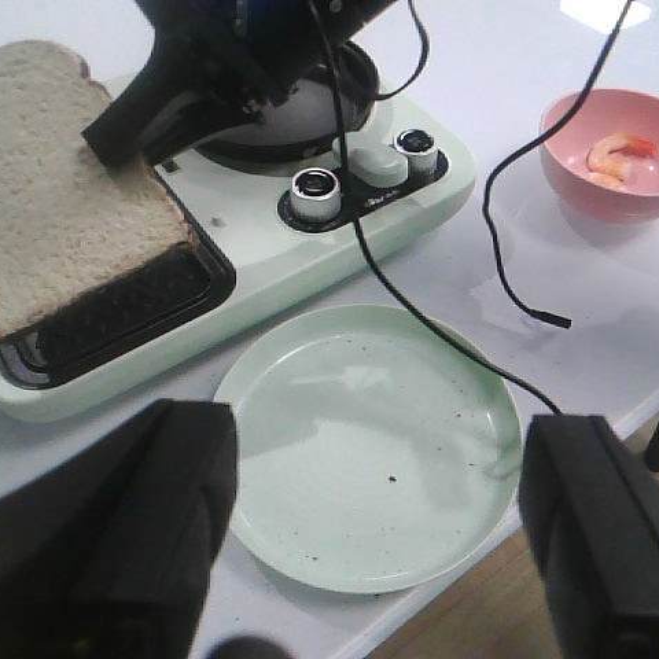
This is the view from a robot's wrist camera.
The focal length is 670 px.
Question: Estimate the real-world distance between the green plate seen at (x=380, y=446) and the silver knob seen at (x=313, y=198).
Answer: About 16.2 centimeters apart.

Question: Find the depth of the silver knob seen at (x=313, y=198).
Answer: 43.1 centimeters or so.

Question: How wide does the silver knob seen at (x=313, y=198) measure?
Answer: 3.2 centimeters or so.

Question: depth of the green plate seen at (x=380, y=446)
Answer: Roughly 40.4 centimeters from the viewpoint.

